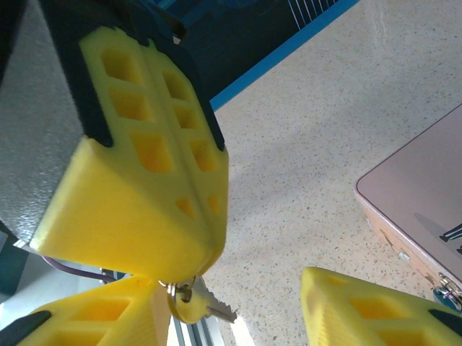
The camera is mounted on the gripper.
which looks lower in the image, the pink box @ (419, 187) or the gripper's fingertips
the gripper's fingertips
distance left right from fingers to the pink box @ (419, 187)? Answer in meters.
0.174 m right
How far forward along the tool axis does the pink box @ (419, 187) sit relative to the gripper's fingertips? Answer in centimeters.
16.4 cm
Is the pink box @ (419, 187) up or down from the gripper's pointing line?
down
